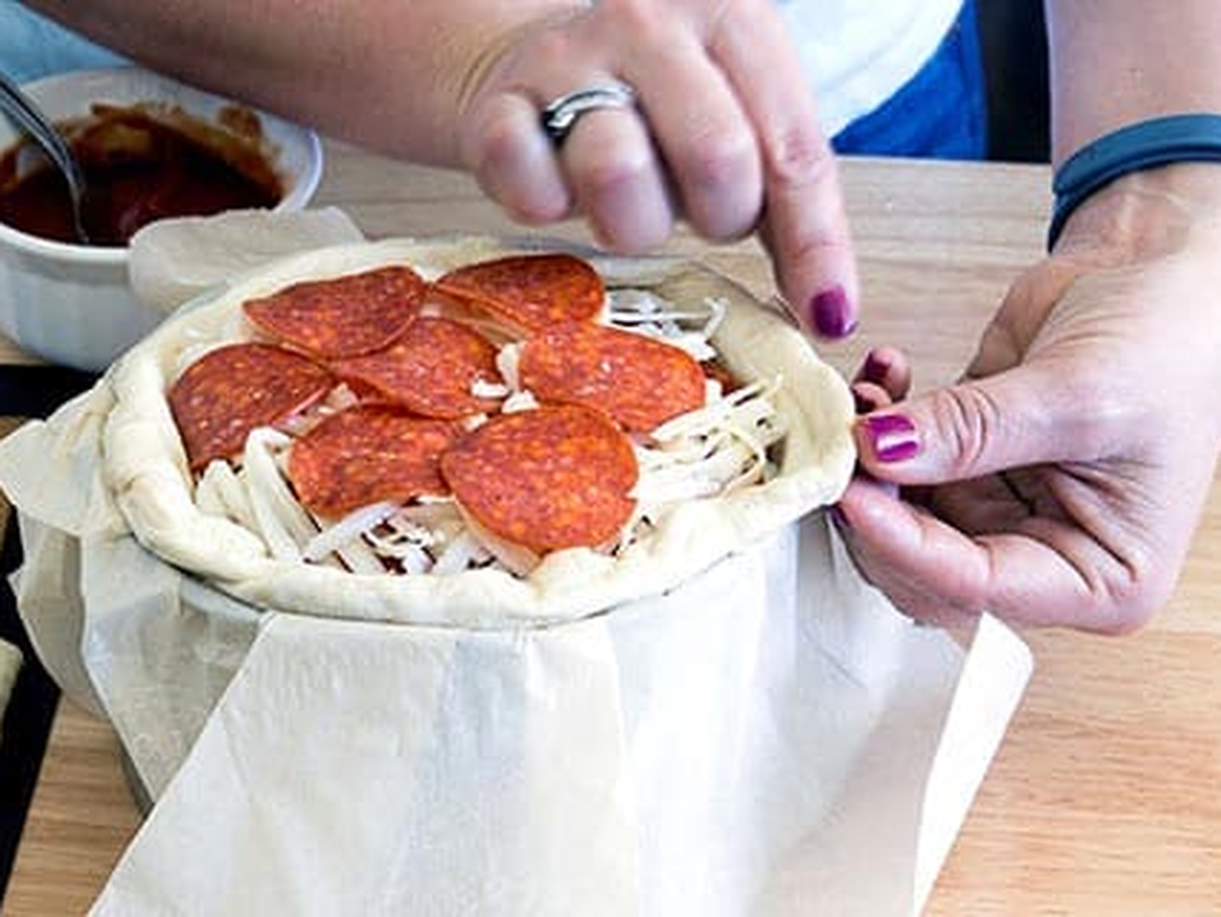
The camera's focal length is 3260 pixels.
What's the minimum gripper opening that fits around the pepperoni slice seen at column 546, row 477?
1.6 inches
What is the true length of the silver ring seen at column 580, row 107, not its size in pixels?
0.9 inches
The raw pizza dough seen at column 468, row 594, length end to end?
6.1 inches
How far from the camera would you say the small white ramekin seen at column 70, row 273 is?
32.6 inches
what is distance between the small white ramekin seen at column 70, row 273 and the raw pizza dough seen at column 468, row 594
8.7 inches
